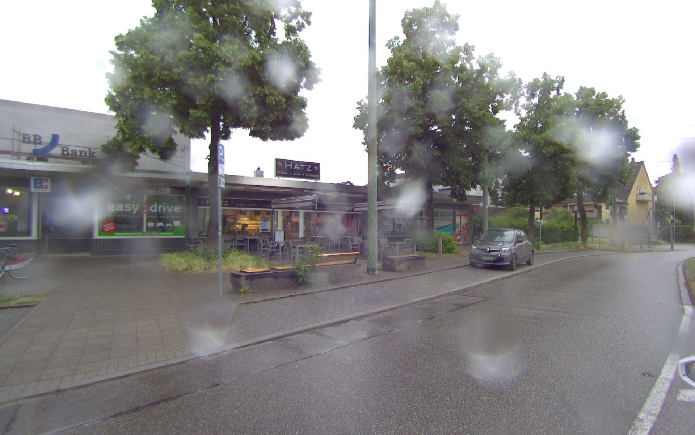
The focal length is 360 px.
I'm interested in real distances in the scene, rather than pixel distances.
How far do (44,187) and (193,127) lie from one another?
8.65 metres

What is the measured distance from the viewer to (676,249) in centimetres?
757

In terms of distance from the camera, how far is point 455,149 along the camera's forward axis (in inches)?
723

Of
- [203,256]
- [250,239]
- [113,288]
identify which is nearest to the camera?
[113,288]

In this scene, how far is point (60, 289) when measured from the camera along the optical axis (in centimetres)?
808

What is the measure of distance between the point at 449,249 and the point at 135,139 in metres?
15.3

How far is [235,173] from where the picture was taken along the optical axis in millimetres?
18429

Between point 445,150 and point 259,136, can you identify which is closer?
point 259,136

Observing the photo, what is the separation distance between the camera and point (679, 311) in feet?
24.3

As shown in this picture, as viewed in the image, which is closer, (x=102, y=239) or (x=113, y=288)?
(x=113, y=288)

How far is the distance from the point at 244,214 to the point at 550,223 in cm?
2848

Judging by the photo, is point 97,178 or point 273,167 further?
point 273,167

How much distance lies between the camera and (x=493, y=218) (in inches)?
1322

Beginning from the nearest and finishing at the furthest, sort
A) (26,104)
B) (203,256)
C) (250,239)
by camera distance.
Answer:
(203,256), (26,104), (250,239)

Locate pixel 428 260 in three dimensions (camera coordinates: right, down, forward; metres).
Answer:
(3.23, 1.61, 14.66)

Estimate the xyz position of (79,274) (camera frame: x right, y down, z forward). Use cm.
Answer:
(-780, 151, 1028)

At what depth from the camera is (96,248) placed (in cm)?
1643

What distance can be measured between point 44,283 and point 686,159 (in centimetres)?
1498

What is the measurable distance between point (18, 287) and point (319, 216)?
2228 centimetres

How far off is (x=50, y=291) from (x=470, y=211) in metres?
28.0

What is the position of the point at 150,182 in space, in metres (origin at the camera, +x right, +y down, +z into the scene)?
(-9.85, -1.79, 17.59)

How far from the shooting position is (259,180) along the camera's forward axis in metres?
19.1

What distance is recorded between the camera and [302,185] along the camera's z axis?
20.6m
